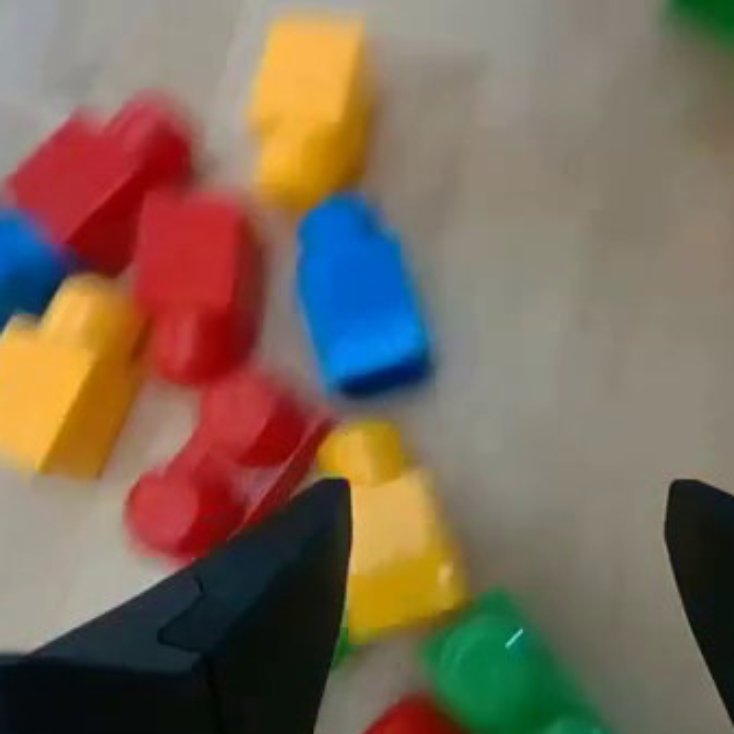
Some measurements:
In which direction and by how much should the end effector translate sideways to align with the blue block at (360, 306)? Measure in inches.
1.3in to the left, approximately.
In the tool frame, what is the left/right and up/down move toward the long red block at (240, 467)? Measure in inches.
Go 2.6in to the left and 1.2in down.
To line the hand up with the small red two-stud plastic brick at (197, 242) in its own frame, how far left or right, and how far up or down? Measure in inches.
You'd move 3.3in to the left and 1.1in up.
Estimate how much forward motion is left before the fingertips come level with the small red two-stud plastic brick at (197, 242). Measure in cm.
11.6cm or so.
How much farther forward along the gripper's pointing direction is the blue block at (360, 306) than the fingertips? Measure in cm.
Approx. 10.3cm.
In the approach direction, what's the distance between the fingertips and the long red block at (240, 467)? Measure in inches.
Something like 3.2in.
